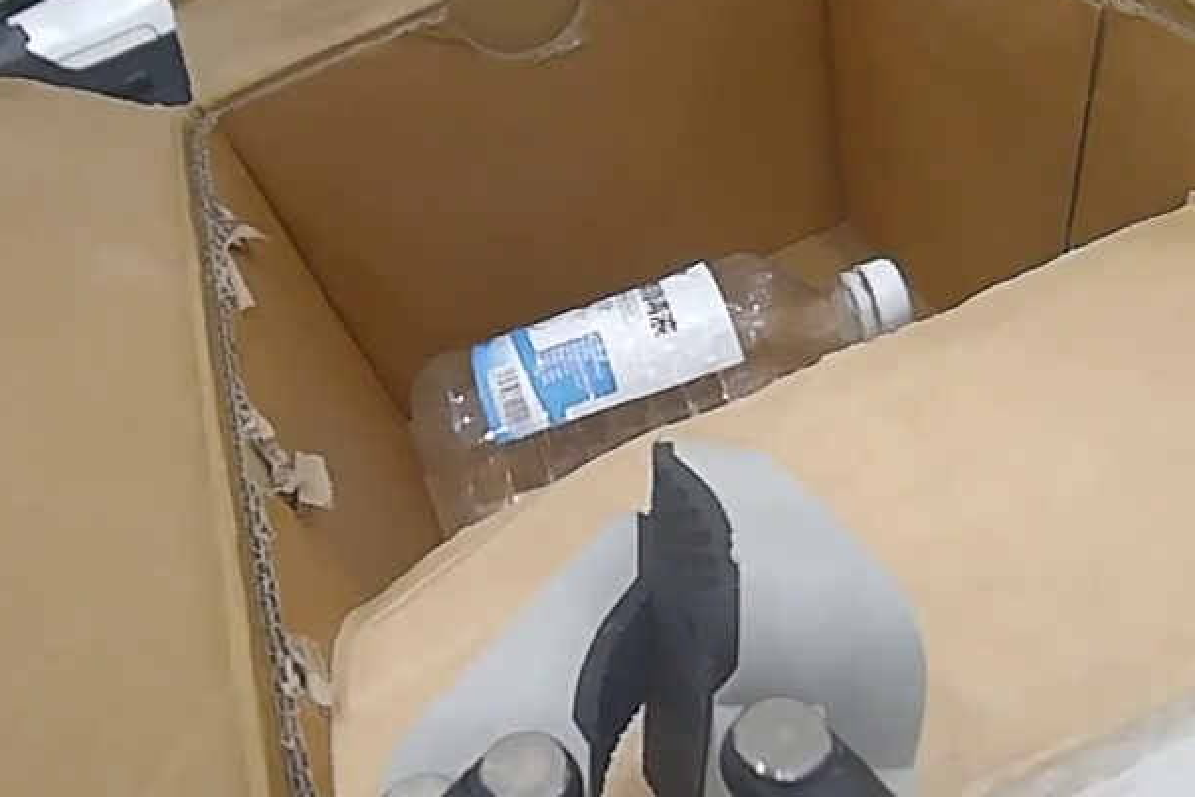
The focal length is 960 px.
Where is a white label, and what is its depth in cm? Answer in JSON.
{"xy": [634, 345], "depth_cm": 33.4}
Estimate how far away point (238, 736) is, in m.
0.14
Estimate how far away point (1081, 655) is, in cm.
13.4
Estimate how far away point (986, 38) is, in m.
0.26
